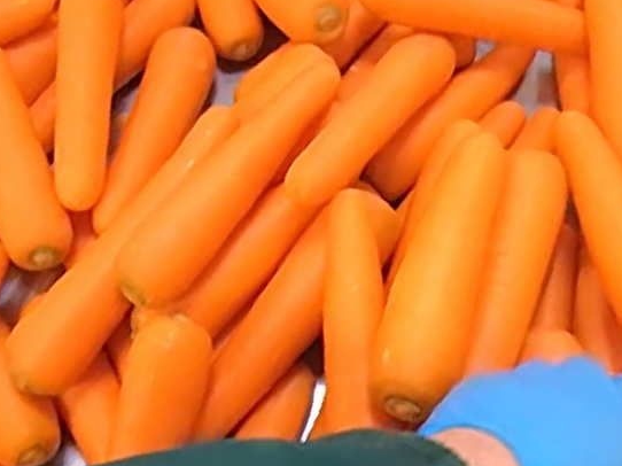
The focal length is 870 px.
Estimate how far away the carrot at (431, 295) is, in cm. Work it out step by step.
Edge pixels: (481, 131), (401, 422)
Real size ~ 15.7 cm
Apparent size = sqrt((481 - 401)**2 + (422 - 131)**2) = 302 px
Depth = focal length * real size / apparent size = 870 * 15.7 / 302 = 45.2 cm
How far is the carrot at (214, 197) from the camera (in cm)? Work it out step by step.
Edge pixels: (323, 57), (129, 302)
Real size ~ 18.3 cm
Apparent size = sqrt((323 - 129)**2 + (302 - 57)**2) = 313 px
Depth = focal length * real size / apparent size = 870 * 18.3 / 313 = 50.9 cm
